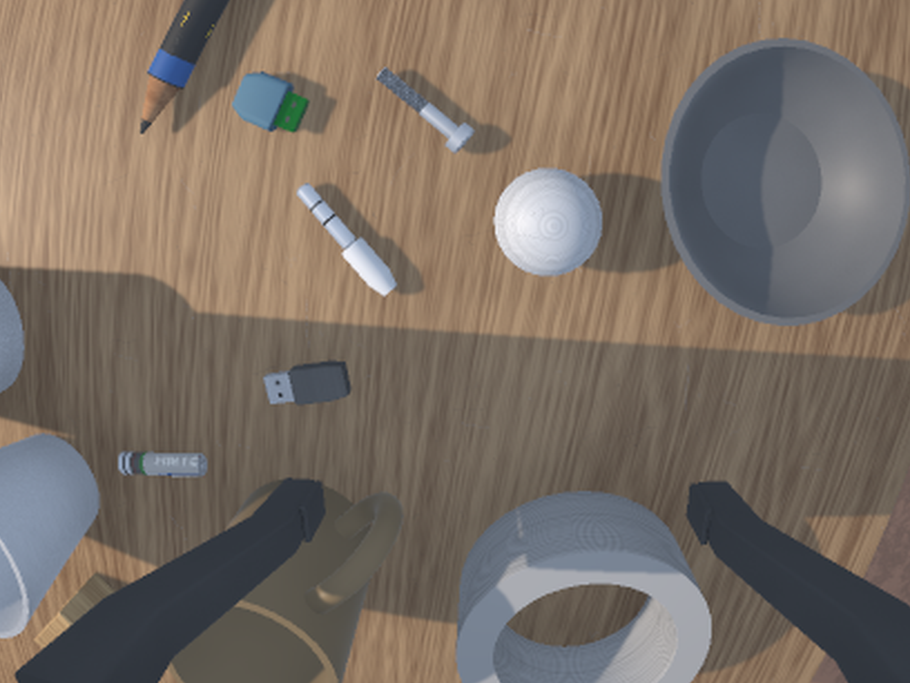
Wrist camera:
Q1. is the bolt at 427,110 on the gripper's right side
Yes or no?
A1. no

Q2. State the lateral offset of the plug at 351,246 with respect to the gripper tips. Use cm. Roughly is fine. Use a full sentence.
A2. Lining my fingers up with the plug at 351,246 takes a sideways move of 6 centimetres left.

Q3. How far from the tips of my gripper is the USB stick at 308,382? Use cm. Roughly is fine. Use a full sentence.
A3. Measured from the fingertips, the USB stick at 308,382 is 12 centimetres away.

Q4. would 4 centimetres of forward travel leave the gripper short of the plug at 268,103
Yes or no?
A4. yes

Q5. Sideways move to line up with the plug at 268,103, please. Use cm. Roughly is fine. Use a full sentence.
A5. The left-right offset of the plug at 268,103 with respect to the end effector is 9 centimetres left.

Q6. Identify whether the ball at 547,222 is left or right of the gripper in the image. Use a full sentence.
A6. The lateral correction needed for the ball at 547,222 is to the right.

